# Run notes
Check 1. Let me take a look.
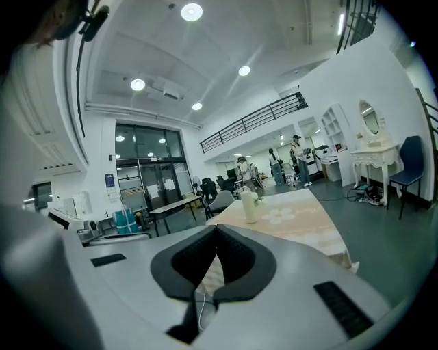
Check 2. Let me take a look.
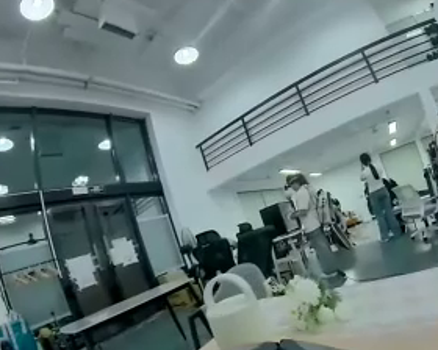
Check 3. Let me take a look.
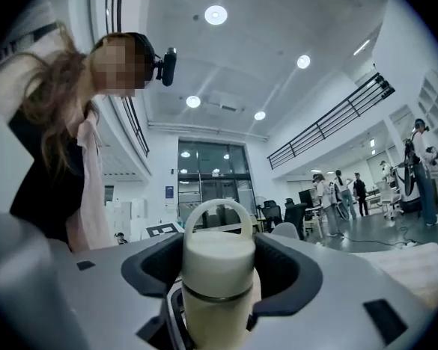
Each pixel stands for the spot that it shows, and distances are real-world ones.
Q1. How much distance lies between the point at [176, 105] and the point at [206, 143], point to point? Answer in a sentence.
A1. The distance is about 2.32m.

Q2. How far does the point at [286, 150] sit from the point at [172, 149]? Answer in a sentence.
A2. It comes to 5.34m.

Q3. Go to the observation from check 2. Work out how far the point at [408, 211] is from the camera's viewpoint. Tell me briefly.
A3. Roughly 2.62m.

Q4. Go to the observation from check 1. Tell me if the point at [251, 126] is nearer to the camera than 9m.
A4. yes

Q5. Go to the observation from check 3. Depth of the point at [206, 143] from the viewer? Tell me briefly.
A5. Looks like 5.74m.

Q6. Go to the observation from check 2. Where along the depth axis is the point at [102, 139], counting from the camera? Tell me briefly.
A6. Roughly 5.44m.

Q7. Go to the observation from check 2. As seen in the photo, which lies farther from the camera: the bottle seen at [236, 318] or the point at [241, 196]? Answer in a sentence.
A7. The point at [241, 196] is deeper.

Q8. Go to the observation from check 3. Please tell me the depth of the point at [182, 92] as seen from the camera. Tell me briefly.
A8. 3.85m from the camera.

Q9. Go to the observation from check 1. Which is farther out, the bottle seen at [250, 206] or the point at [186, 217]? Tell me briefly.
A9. The point at [186, 217], I'd say.

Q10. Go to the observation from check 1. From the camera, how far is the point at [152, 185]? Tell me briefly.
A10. Close to 4.20m.

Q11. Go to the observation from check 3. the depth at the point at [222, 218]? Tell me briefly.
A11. 4.66m or so.

